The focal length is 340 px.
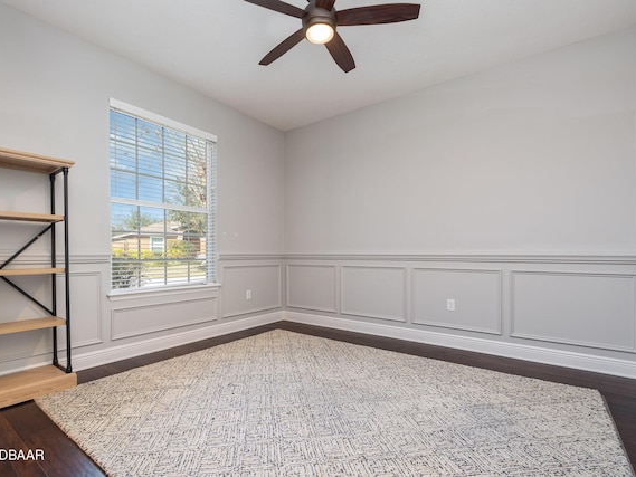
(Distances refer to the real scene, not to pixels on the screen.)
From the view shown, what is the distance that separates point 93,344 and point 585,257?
400cm

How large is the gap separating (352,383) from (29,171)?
9.05 feet

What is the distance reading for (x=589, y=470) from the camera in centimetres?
148

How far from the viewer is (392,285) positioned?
3.79 metres

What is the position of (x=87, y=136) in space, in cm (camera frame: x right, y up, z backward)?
(-187, 82, -273)

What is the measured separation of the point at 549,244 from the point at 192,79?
3593 millimetres

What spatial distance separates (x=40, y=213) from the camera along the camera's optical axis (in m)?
2.39

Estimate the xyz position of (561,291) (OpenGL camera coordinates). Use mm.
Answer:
(2004, -433, -2864)

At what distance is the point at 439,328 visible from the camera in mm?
3477

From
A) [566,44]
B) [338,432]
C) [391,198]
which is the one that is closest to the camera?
[338,432]

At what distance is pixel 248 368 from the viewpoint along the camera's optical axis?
2717mm

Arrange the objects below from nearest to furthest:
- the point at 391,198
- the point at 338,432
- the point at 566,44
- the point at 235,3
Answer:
the point at 338,432 < the point at 235,3 < the point at 566,44 < the point at 391,198

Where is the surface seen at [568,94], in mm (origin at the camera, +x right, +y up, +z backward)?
(2051, 1183, -2853)

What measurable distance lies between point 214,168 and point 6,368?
2.47m

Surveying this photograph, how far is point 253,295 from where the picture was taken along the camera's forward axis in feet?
14.0

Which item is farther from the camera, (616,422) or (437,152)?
(437,152)

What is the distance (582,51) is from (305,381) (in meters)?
3.38

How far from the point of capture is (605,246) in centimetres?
269

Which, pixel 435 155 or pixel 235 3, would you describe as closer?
pixel 235 3

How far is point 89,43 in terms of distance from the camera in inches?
108

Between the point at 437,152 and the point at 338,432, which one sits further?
the point at 437,152

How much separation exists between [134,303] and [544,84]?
13.3 ft

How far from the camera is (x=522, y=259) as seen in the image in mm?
3009
